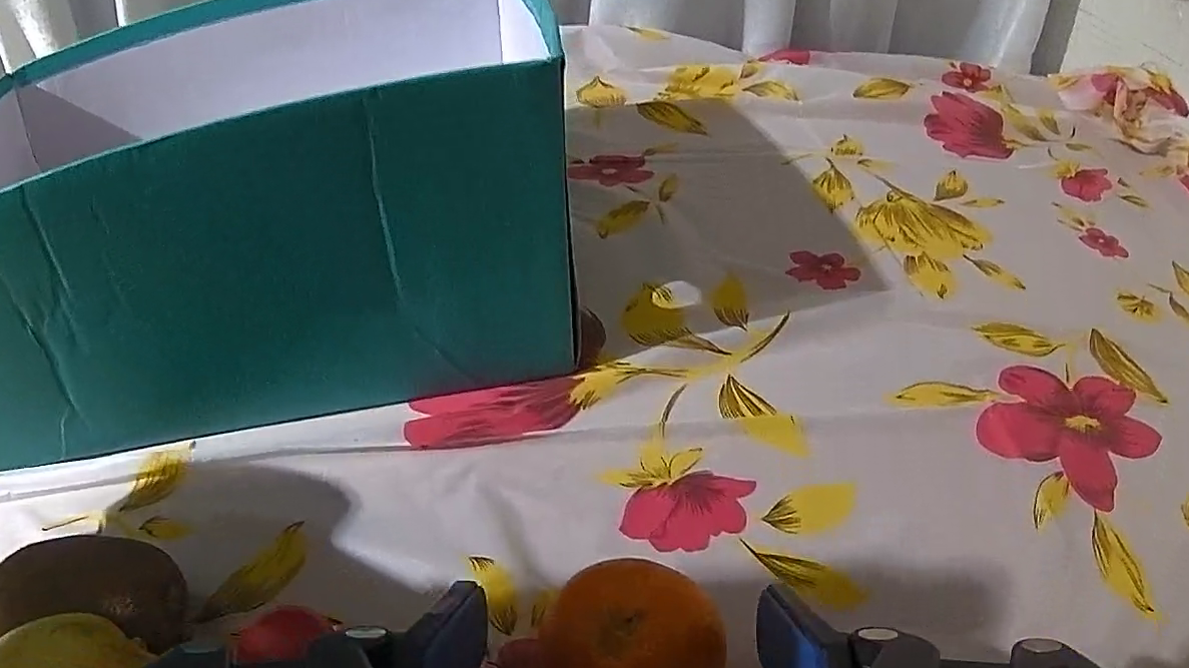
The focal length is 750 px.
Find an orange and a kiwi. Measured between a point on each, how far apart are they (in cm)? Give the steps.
Orange: pixel (639, 648), depth ≈ 14.6 cm
Kiwi: pixel (83, 583), depth ≈ 15.1 cm
Gap in the image plane ≈ 14.0 cm
Depth gap = 15.1 - 14.6 = 0.5 cm
Total distance = √(gap in the image plane² + depth gap²) = √(14.0² + 0.5²) = 14.0 cm
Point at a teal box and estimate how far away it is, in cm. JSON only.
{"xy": [208, 287], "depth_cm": 19.2}
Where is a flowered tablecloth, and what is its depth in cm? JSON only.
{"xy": [1010, 348], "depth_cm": 26.7}
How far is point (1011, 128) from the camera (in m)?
0.421
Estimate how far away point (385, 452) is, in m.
0.227
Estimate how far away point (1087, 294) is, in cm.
29.7
